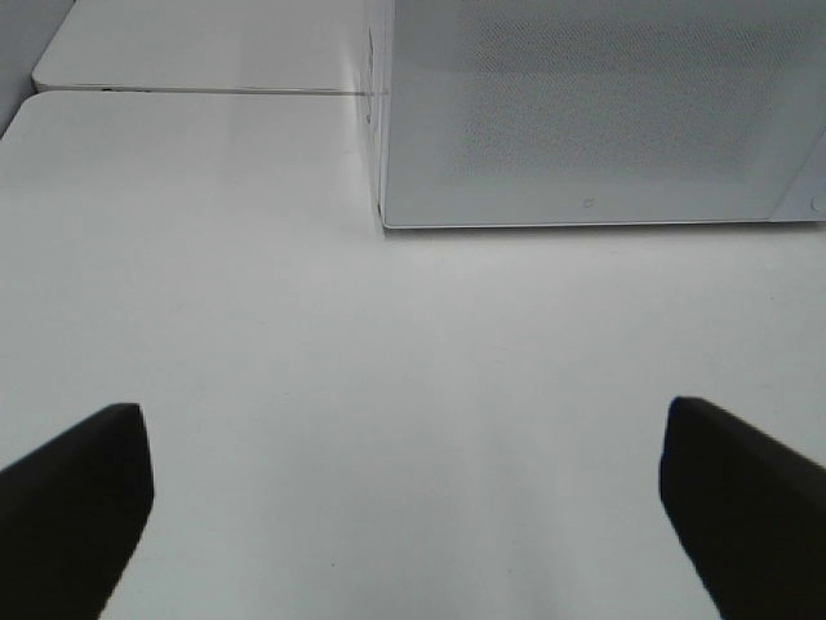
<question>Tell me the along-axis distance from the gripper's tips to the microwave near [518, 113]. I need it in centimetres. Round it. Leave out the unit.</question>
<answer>37</answer>
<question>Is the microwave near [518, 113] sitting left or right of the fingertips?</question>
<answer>right</answer>
